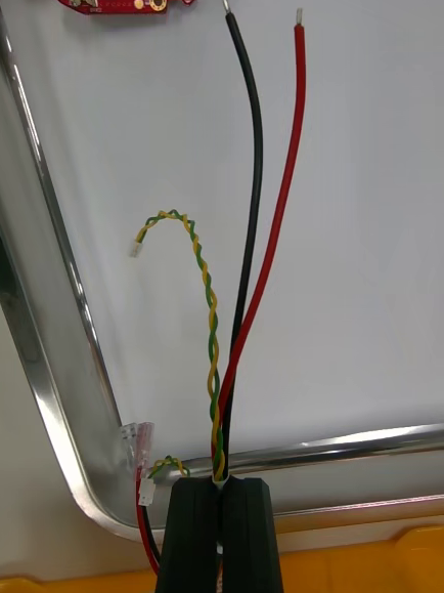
Can you tell how far the metal tray at [47, 305] is from the camera in cm?
Answer: around 16.8cm
At what distance from the camera does the surface at [75, 544] appear in cm?
Answer: around 23.3cm
Which is farther from the spot the photo was taken from, the surface at [131, 363] or the surface at [52, 503]?
Answer: the surface at [52, 503]
Where along the depth axis is the surface at [395, 524], counting from the camera in cm?
Answer: around 21.6cm
